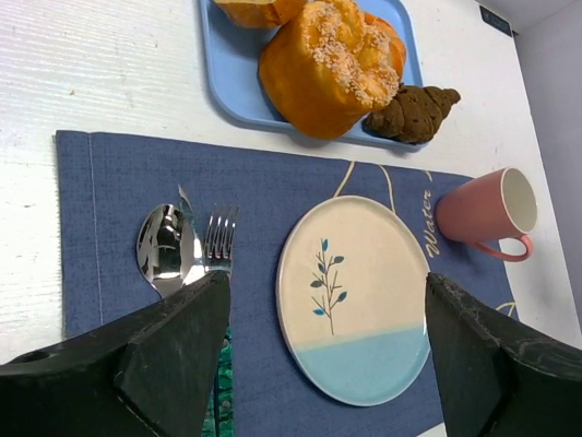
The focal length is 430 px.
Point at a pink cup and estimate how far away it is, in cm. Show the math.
Pixel: (494, 207)
Edge pixels: (446, 236), (536, 206)
Span in the image = √((536 − 446)² + (236 − 206)²) = 95 px
Actual span ≈ 11.3 cm
Depth = focal length × actual span ÷ span in the image = 430 × 11.3 ÷ 95 = 51.1 cm
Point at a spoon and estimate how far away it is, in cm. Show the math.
Pixel: (166, 235)
Edge pixels: (137, 251), (192, 251)
Span in the image = 192 − 137 = 55 px
Actual span ≈ 3.8 cm
Depth = focal length × actual span ÷ span in the image = 430 × 3.8 ÷ 55 = 29.7 cm
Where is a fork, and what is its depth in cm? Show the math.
Pixel: (222, 221)
Edge pixels: (205, 238), (231, 241)
Span in the image = √((231 − 205)² + (241 − 238)²) = 26 px
Actual span ≈ 2.1 cm
Depth = focal length × actual span ÷ span in the image = 430 × 2.1 ÷ 26 = 34.7 cm
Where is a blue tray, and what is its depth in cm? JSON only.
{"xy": [234, 48], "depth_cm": 40.5}
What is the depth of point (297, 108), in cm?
39.7
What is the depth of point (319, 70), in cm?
35.8
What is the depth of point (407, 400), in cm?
45.0
